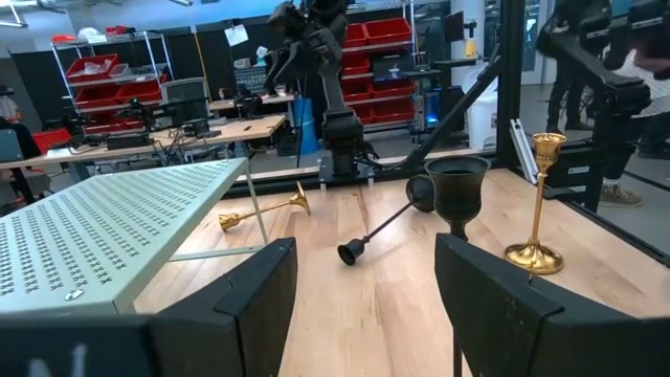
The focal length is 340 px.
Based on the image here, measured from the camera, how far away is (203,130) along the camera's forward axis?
214.7cm

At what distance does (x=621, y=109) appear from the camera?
0.701 m

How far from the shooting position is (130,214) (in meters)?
0.320

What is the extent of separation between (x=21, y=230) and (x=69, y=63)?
5.173 meters

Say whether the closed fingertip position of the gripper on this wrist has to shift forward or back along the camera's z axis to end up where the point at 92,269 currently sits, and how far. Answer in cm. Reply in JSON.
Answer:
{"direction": "forward", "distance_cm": 11.4}

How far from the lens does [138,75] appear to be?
4.222 meters

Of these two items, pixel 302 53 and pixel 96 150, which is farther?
pixel 96 150

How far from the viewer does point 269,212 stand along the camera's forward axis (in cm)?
67.3

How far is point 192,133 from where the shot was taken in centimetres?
213.5

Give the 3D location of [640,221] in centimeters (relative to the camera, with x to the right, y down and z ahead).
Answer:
(169.9, 16.6, 188.2)

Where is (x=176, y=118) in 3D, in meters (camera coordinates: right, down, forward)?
(-1.352, -0.613, 2.833)

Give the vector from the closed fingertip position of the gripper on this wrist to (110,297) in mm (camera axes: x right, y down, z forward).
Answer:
(-138, 41, 80)

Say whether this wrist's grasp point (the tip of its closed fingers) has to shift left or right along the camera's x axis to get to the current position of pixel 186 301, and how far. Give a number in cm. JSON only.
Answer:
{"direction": "left", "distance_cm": 3.9}

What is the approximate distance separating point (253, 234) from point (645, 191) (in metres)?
2.712

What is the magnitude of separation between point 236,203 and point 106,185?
1.058 feet

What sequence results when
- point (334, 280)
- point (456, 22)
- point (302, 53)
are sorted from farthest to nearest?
point (456, 22) → point (302, 53) → point (334, 280)

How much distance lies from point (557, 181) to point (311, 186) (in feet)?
1.775

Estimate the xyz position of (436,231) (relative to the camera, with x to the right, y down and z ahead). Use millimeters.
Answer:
(152, 62, 522)

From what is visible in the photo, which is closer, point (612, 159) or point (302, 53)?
point (302, 53)

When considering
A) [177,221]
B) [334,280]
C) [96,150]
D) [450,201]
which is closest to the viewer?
[450,201]

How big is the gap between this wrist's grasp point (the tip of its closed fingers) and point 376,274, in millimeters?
339

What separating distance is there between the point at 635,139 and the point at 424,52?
11.812 feet

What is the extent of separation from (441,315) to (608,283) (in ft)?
0.632

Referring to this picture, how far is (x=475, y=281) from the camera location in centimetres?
8.1

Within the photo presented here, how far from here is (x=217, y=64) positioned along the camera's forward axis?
13.342 feet

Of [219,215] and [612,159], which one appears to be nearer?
[219,215]

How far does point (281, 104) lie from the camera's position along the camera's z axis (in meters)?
3.609
